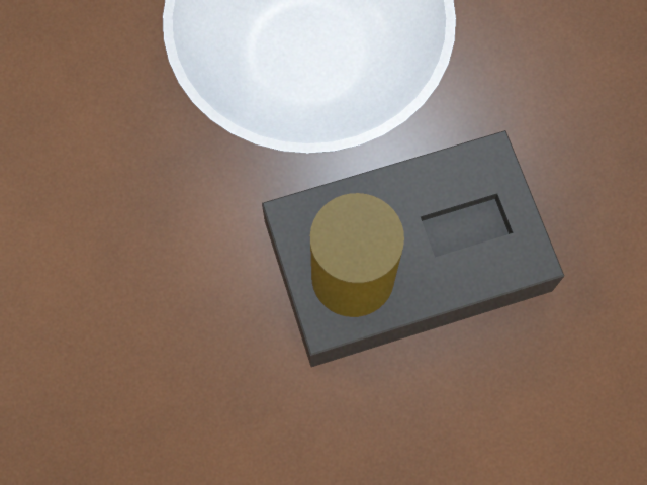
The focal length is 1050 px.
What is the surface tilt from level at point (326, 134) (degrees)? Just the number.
48
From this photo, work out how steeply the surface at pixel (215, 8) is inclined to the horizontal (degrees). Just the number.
49
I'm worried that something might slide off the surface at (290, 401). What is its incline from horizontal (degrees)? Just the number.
0
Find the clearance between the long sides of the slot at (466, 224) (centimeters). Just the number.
1.4
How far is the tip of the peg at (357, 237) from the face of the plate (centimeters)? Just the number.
3.8
